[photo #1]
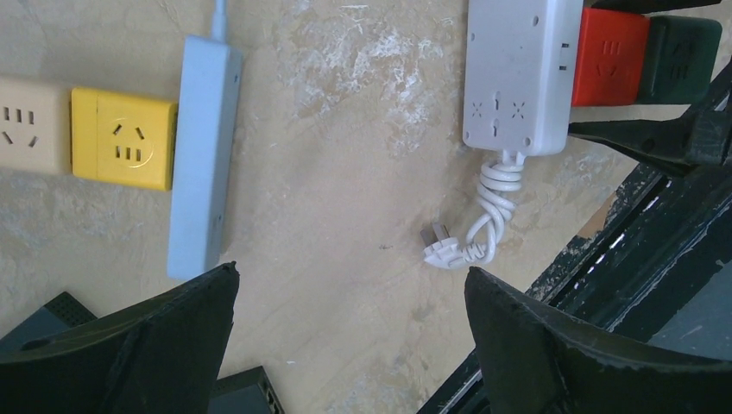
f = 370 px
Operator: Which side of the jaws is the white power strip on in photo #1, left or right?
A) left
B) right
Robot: B
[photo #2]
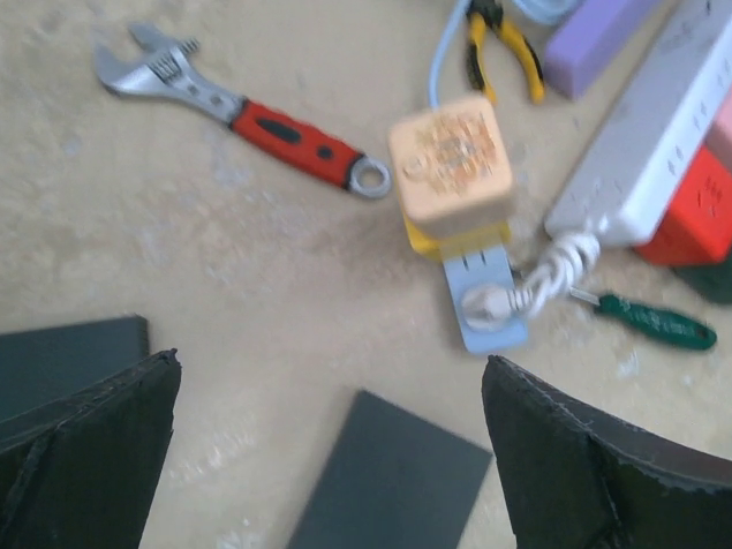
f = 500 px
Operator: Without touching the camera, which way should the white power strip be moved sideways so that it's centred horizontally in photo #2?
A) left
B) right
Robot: A
